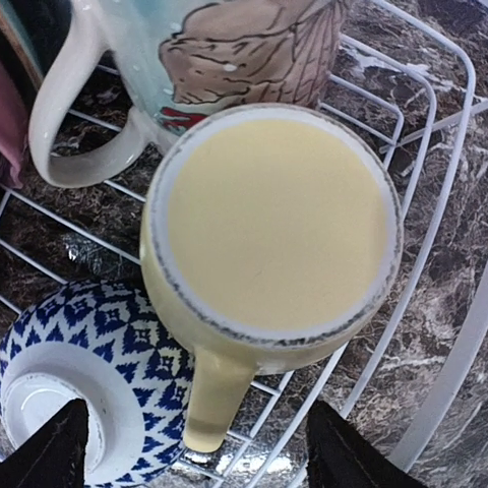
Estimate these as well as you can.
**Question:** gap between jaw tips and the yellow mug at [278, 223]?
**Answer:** Looks like 6.4 cm.

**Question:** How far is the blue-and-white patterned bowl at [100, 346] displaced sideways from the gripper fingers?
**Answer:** It's 3.9 cm to the left.

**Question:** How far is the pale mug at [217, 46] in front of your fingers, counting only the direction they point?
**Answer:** Something like 1.9 cm.

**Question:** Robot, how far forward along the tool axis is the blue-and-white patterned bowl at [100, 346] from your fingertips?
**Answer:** Roughly 3.9 cm.

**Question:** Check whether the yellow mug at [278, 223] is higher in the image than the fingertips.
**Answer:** Yes.

